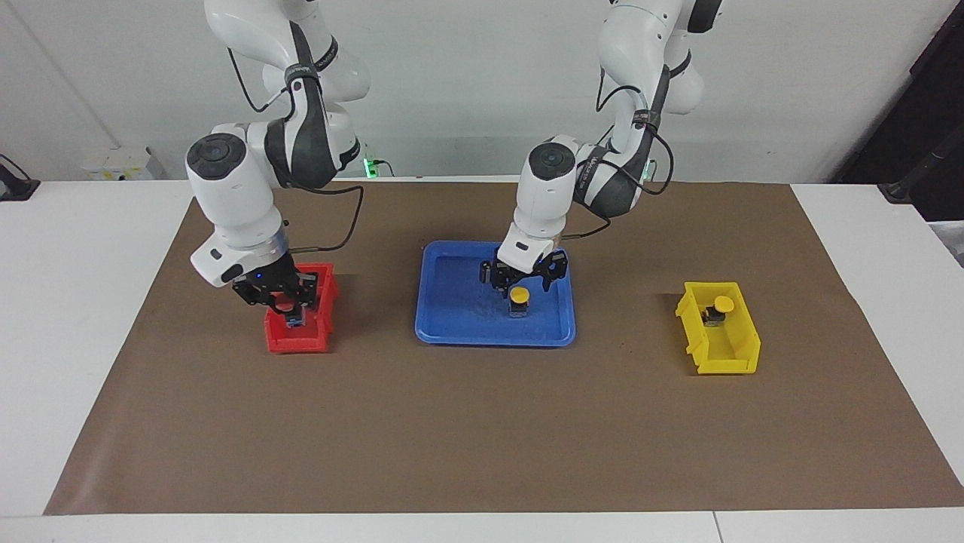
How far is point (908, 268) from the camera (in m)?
1.117
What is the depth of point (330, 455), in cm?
83.5
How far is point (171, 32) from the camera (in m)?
1.497
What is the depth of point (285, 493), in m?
0.795
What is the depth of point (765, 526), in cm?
77.9
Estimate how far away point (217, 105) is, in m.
1.733
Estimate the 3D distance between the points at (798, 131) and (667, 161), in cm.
52.7
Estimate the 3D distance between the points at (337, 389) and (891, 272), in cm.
130.2
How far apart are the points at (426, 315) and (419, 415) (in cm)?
21.0
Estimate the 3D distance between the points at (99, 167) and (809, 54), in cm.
273.1
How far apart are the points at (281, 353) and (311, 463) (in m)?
0.233
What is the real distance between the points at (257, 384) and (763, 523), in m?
0.948
